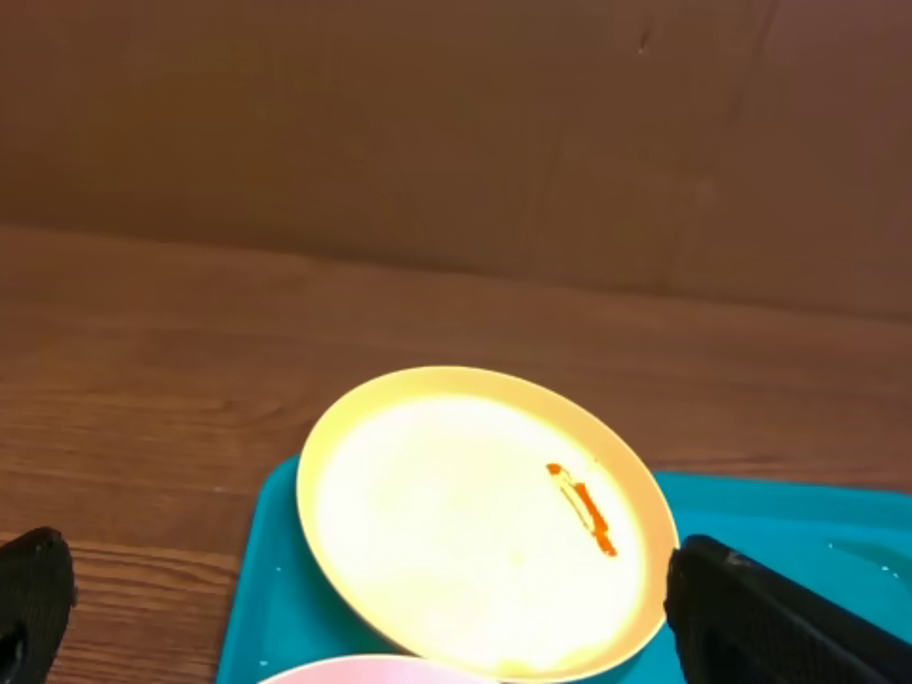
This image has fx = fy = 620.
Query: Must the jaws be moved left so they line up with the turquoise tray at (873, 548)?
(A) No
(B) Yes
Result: (A)
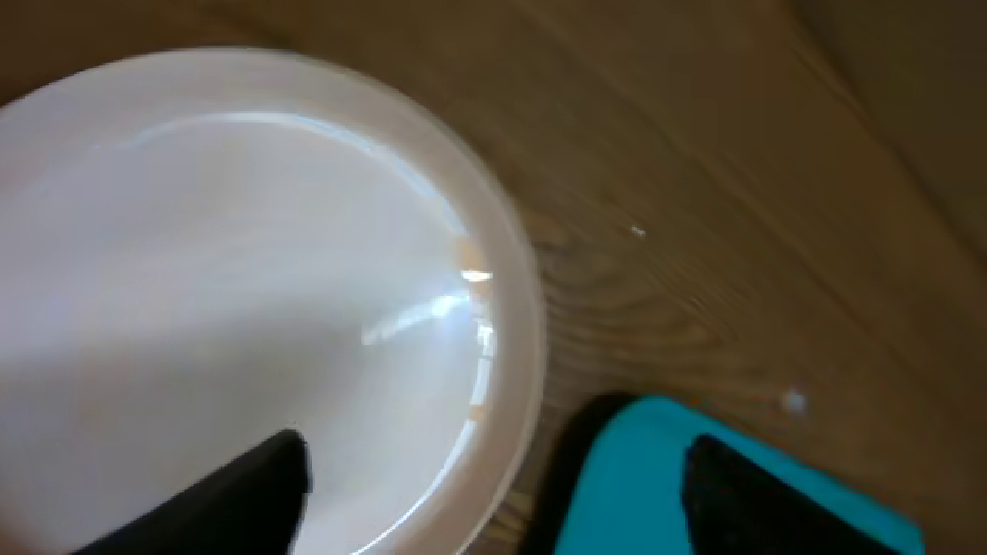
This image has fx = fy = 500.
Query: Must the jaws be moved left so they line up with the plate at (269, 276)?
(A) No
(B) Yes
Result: (B)
